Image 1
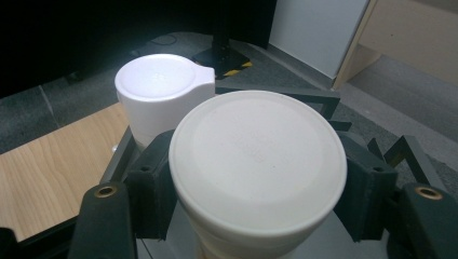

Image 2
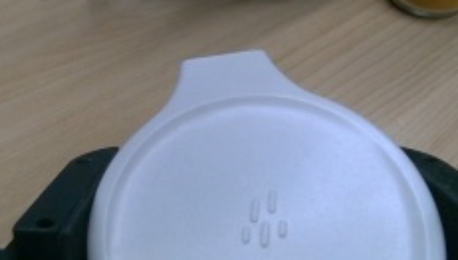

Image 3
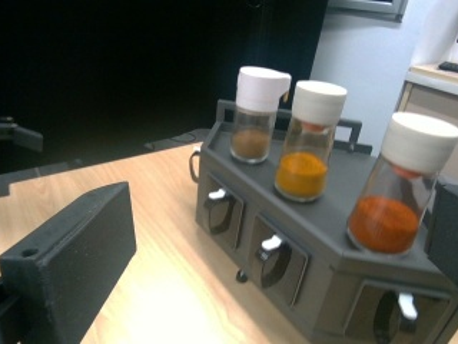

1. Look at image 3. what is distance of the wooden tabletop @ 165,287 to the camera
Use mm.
444
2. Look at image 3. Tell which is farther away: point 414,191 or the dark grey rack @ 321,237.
dark grey rack @ 321,237
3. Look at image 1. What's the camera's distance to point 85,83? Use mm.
1528
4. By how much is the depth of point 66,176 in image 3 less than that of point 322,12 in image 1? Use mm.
737
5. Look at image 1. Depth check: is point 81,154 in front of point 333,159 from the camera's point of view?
No
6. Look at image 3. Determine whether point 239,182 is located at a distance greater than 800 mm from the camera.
No
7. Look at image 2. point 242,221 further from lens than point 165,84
No
